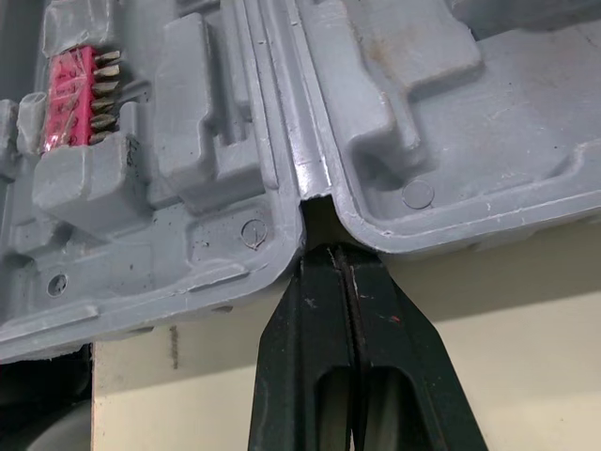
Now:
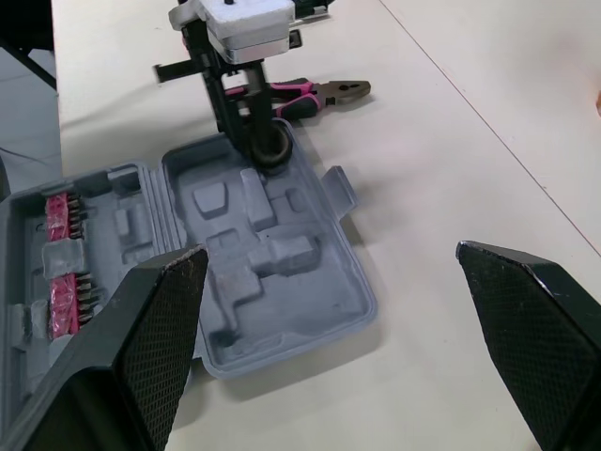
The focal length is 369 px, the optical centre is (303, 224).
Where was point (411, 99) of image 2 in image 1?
out of view
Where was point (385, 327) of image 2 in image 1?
out of view
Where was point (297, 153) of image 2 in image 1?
out of view
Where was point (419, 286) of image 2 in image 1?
out of view
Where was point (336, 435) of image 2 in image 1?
out of view
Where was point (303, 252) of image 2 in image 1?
out of view
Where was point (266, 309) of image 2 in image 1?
[493, 106]
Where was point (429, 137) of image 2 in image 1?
out of view
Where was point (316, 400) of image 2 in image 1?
out of view
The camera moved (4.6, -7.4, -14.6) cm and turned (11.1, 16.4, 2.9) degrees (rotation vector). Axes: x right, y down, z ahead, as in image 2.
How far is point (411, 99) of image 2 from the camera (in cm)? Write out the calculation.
Match in image 1: out of view, so can't triangulate
Estimated depth ~ 37.6 cm
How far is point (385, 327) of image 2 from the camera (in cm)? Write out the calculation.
Match in image 1: out of view, so can't triangulate
Estimated depth ~ 25.7 cm
